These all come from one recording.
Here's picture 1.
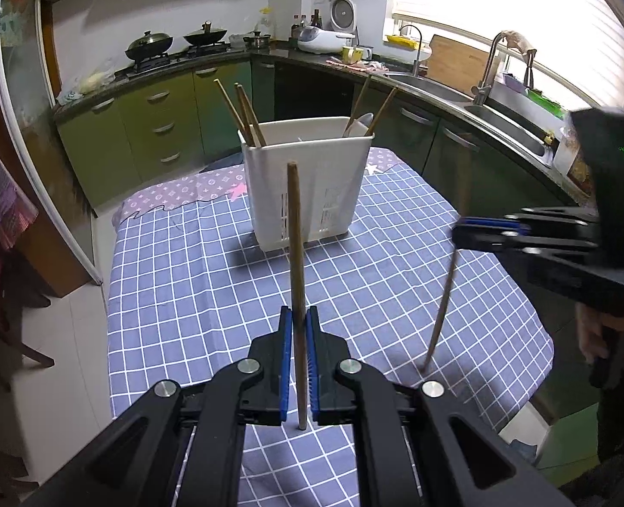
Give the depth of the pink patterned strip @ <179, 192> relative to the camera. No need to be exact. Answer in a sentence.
From the viewpoint of this photo, the pink patterned strip @ <179, 192> is 434 mm away.
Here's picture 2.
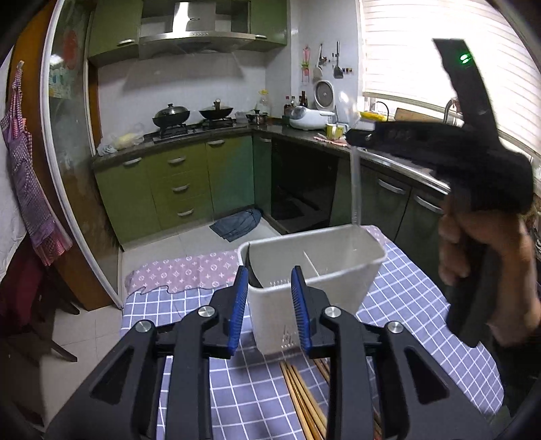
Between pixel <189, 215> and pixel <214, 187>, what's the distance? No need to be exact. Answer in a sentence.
In the real scene, pixel <189, 215> and pixel <214, 187> are separated by 319 mm, point to point.
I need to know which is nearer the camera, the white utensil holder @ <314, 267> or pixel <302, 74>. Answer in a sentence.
Between the white utensil holder @ <314, 267> and pixel <302, 74>, the one that comes first in depth is the white utensil holder @ <314, 267>.
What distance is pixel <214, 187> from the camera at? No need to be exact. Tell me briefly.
Pixel <214, 187> is at a depth of 1672 mm.
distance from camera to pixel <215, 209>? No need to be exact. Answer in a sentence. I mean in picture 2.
Judging by eye, pixel <215, 209> is 1795 mm from the camera.
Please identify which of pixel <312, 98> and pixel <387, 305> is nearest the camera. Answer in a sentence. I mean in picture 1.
For pixel <312, 98> versus pixel <387, 305>, closer to the camera is pixel <387, 305>.
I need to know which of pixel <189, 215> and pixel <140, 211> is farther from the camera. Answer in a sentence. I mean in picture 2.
In terms of distance to the camera, between pixel <189, 215> and pixel <140, 211> the larger belongs to pixel <189, 215>.
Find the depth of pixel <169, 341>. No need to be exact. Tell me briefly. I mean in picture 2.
Pixel <169, 341> sits 64 mm from the camera.
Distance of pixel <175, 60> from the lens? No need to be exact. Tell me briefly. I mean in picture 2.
Pixel <175, 60> sits 1358 mm from the camera.
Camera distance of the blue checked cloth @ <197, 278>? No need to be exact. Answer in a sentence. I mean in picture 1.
Judging by eye, the blue checked cloth @ <197, 278> is 321 mm from the camera.
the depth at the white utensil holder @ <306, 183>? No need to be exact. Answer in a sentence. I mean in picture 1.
The white utensil holder @ <306, 183> lies at roughly 290 mm from the camera.
